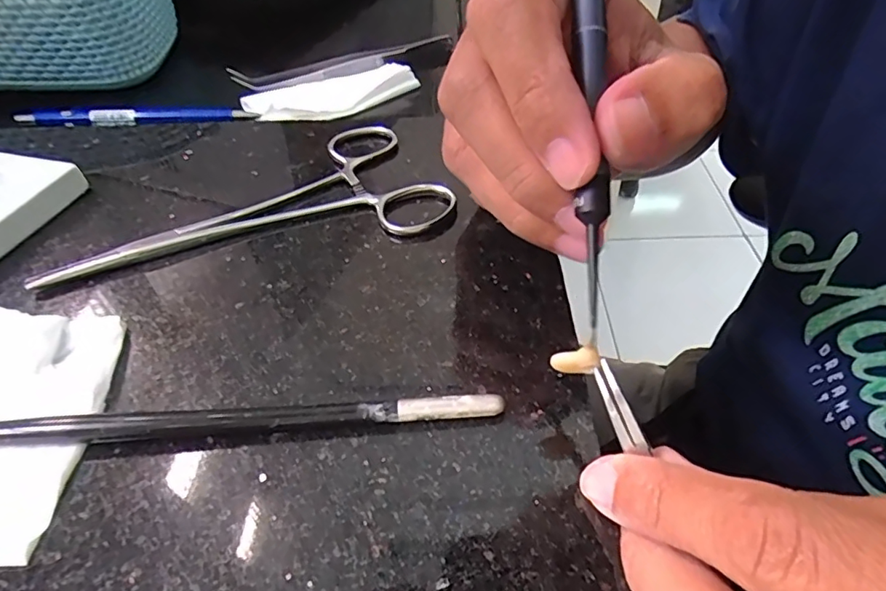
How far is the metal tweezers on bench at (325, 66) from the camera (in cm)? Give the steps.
Opposite edges: (229, 75), (452, 41)
Actual span across the view ≈ 14.3 cm
Span in pixels = √((452 - 229)² + (75 - 41)²) = 226 px
Focal length ≈ 530 px
Distance from the camera = focal length × actual span / span in pixels = 530 × 14.3 / 226 = 33.5 cm
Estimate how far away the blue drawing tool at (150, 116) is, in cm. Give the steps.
Opposite edges: (12, 117), (257, 117)
Actual span across the view ≈ 13.8 cm
Span in pixels = 257 - 12 = 245 px
Distance from the camera = focal length × actual span / span in pixels = 530 × 13.8 / 245 = 29.9 cm
